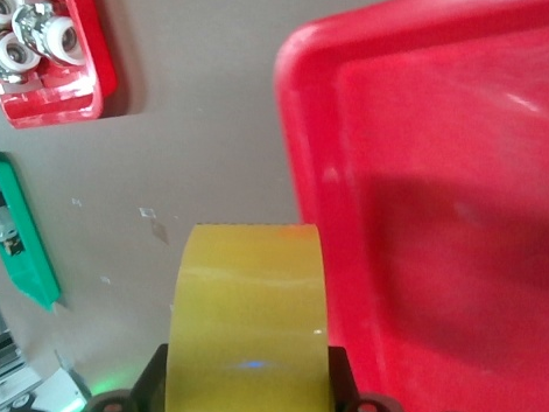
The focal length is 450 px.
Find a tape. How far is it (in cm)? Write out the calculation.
Pixel: (247, 379)
Edges: (169, 354), (326, 354)
Size in the image = 326 - 169 = 157 px
Real size ~ 4.8 cm
Depth = focal length * real size / size in the image = 450 * 4.8 / 157 = 13.8 cm
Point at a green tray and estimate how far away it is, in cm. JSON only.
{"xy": [37, 280], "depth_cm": 88.8}
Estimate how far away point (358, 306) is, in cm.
30.9
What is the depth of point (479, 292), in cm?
25.1
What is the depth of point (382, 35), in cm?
21.1
